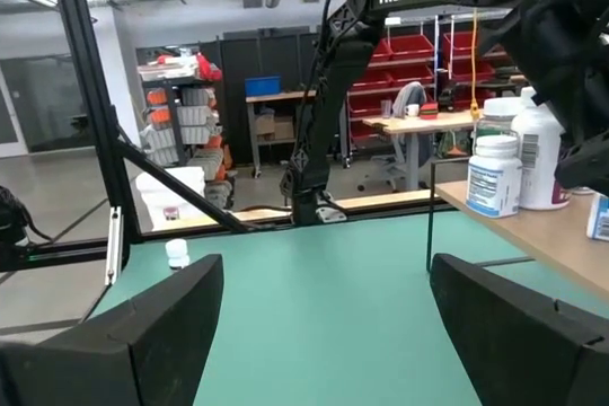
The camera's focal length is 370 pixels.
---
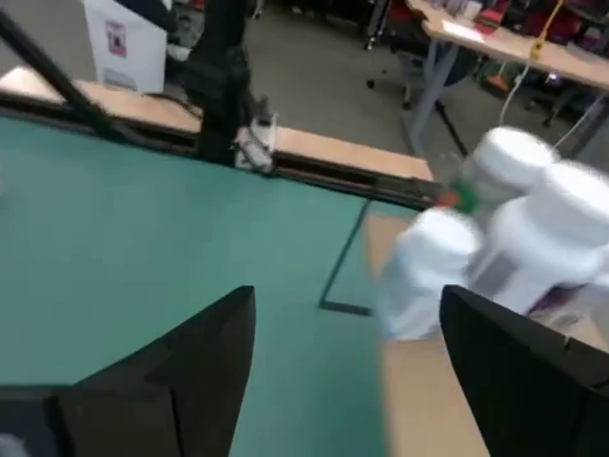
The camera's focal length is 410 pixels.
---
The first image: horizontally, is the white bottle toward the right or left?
right
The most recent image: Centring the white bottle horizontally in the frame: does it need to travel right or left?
left
